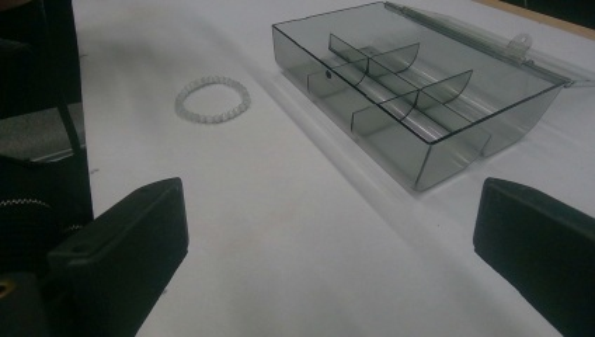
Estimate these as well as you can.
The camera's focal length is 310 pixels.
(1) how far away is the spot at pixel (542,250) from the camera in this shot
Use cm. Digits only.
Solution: 7.0
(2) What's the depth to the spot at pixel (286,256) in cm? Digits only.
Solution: 15.9
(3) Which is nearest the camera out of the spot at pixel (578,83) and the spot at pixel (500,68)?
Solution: spot at pixel (500,68)
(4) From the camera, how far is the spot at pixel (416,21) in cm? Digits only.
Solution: 27.5
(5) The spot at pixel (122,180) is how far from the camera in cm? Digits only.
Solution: 19.6
